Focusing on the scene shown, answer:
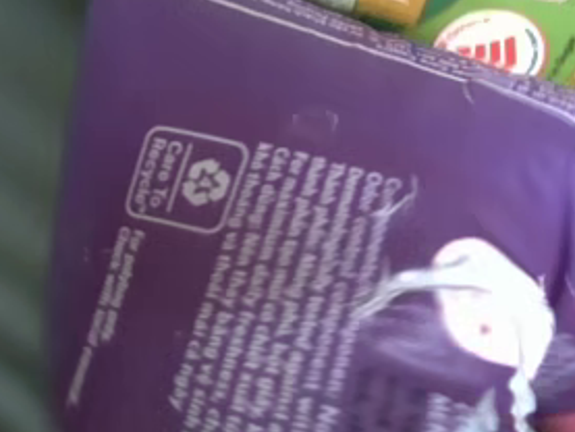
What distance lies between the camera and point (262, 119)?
0.237 ft

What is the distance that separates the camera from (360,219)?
69mm

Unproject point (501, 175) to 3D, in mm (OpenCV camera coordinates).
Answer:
(22, -4, 70)

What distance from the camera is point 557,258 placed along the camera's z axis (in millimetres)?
69

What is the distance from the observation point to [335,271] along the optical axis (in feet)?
0.223

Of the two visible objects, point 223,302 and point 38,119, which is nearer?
point 223,302

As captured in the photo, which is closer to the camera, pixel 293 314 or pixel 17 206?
pixel 293 314

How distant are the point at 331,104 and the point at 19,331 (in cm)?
9.2

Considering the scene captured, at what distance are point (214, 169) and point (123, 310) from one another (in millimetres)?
17

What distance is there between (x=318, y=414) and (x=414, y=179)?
0.083ft

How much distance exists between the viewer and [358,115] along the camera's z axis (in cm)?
7.2

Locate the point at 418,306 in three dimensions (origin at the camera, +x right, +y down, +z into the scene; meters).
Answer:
(0.013, 0.009, 0.066)

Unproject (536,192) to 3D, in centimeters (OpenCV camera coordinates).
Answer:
(2.6, -0.3, 7.0)

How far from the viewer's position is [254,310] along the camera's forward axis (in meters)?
0.068

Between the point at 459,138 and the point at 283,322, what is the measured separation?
0.027m

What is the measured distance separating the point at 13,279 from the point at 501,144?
0.102 metres

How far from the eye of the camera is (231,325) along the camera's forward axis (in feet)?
0.222

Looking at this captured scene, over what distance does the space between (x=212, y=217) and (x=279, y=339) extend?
0.56 inches

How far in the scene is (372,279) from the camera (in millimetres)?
67

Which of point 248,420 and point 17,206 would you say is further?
point 17,206

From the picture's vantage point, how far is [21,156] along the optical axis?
133 millimetres
